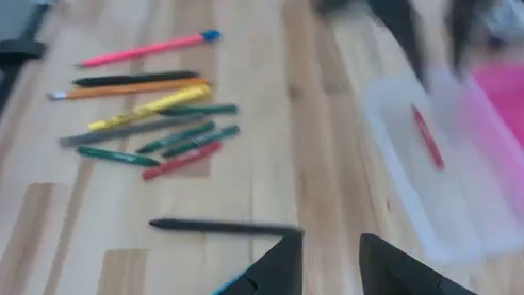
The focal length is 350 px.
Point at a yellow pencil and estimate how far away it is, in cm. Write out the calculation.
Location: (193, 93)
Opposite edges: (89, 129), (209, 86)
Size in the image = sqrt((209 - 89)^2 + (129 - 86)^2) = 127 px
Actual size ≈ 13.8 cm
Depth = focal length * actual size / size in the image = 350 * 13.8 / 127 = 38.0 cm
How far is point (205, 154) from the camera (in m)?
0.369
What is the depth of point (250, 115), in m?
0.401
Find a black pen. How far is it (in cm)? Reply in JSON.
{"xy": [117, 79], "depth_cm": 41.0}
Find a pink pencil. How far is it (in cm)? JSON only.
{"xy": [209, 35], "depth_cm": 46.0}
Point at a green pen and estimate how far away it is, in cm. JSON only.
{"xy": [88, 151], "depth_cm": 35.8}
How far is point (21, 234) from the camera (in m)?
0.313
